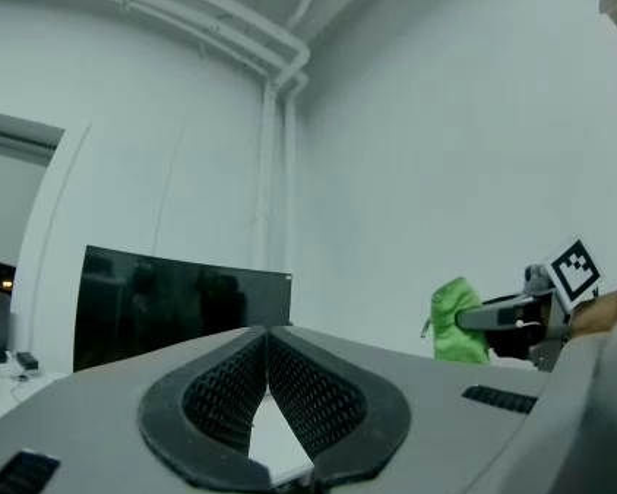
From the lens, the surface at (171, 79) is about 95cm away.
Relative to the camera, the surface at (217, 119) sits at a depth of 115cm.
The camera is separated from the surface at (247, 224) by 121cm.
